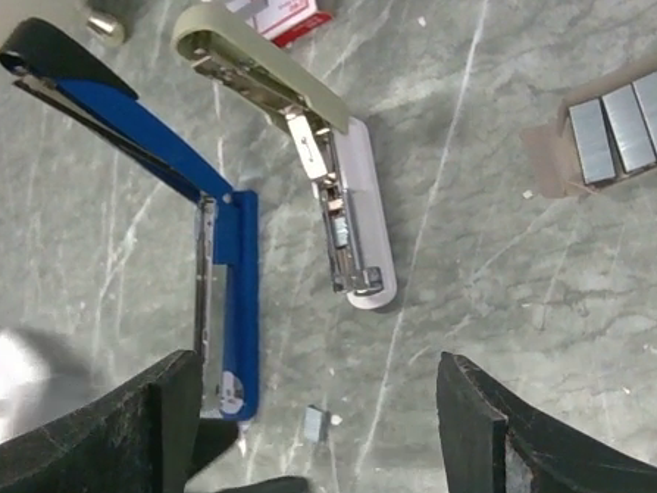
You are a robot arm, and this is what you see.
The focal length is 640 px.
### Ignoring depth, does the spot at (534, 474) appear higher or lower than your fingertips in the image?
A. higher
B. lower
B.

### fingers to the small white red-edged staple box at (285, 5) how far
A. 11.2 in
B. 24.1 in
A.

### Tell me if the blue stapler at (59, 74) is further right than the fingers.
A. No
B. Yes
A.

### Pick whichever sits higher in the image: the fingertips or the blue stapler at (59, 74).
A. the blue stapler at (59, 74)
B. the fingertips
A.

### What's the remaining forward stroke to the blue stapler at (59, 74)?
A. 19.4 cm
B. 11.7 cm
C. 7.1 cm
A.

